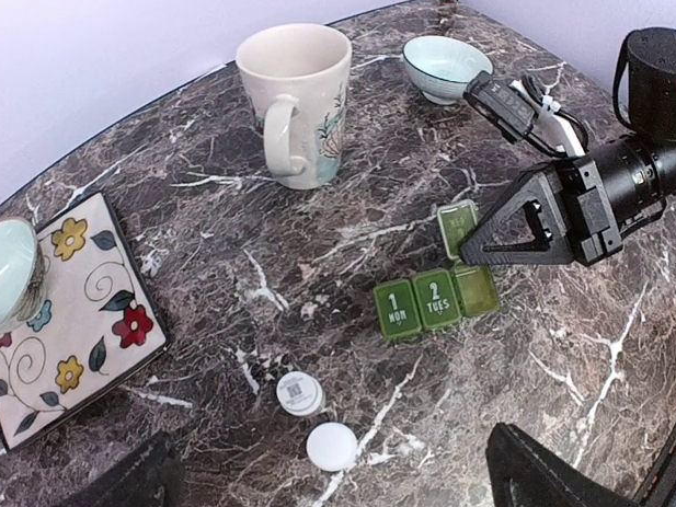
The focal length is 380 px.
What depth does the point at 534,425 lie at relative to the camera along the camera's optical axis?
0.834 feet

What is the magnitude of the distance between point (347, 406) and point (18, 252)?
1.122 ft

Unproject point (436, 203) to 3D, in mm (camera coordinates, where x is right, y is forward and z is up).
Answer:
(97, 360, 50)

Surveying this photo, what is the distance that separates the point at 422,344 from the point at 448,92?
28.2 cm

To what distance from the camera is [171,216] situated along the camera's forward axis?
0.353m

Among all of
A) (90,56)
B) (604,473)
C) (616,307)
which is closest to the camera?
(604,473)

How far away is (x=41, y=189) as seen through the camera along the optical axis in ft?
1.238

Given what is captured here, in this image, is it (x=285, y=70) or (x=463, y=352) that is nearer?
(x=463, y=352)

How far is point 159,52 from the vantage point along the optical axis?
0.430m

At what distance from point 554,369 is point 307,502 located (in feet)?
0.746

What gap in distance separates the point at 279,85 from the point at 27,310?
0.927 ft

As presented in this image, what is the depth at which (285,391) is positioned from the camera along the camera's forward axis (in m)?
0.226

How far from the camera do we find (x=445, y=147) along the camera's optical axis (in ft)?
1.310

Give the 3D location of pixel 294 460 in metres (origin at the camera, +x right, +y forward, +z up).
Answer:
(-0.031, 0.246, -0.152)

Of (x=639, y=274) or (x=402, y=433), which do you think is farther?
(x=639, y=274)

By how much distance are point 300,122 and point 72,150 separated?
0.382 metres

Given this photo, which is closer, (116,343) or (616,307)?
(116,343)

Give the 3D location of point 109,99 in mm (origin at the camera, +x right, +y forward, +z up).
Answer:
(-317, 426, 216)

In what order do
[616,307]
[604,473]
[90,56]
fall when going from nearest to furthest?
1. [604,473]
2. [616,307]
3. [90,56]

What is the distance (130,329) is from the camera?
0.926 feet

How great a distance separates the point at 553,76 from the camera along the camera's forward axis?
0.493 meters

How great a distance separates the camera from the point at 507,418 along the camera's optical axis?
25.8cm

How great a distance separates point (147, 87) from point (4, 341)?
0.384 metres
